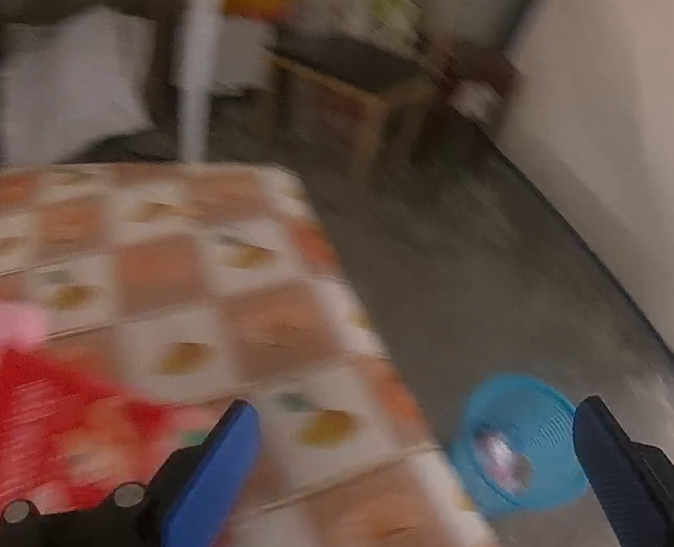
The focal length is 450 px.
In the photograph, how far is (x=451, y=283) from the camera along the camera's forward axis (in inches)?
46.89

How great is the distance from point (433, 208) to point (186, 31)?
3.923 feet

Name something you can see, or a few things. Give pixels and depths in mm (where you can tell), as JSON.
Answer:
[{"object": "checked fruit cloth", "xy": [300, 334], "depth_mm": 412}, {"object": "red wrapper", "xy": [33, 442]}, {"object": "basket", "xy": [521, 442], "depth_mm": 775}]

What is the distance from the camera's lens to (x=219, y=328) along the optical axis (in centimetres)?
40.0

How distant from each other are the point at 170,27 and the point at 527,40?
1454 millimetres

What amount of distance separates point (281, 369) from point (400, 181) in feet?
3.972

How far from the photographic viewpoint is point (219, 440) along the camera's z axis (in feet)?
0.313

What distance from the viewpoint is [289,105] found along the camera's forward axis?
154.5 cm

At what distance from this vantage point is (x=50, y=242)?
430 millimetres

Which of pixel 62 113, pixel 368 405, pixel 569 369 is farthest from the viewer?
pixel 62 113

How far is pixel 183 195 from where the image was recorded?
1.696 ft

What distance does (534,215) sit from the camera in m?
1.535

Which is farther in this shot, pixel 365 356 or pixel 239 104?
pixel 239 104

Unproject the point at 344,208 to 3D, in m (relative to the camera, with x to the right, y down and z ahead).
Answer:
(0.022, -0.196, 1.330)

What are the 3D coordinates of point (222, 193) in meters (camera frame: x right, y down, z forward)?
(-0.143, -0.099, 0.534)

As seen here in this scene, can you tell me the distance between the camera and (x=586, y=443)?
9.2 cm

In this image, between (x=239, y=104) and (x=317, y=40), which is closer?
(x=317, y=40)

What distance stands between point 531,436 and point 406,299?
1.574ft
